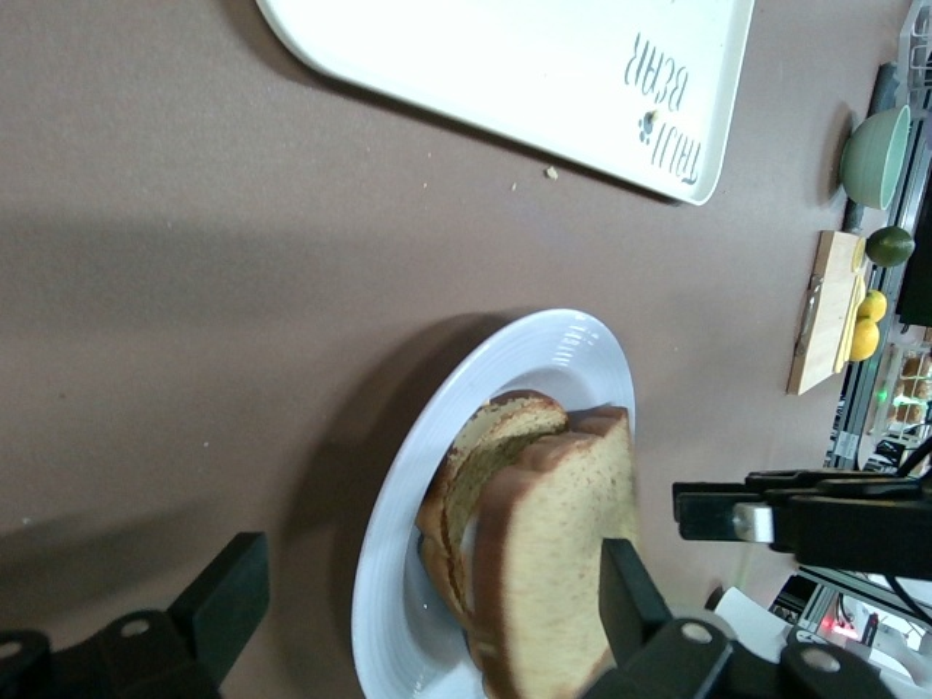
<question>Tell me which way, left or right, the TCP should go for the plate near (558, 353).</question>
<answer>Right</answer>
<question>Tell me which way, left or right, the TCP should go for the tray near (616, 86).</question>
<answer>Right</answer>
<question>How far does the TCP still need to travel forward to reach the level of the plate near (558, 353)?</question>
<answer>~12.0 centimetres</answer>
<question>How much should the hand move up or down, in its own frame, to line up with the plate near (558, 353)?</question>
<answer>Up by 5.3 centimetres</answer>
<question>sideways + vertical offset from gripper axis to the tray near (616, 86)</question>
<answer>Right by 9.3 centimetres, then up by 20.0 centimetres</answer>
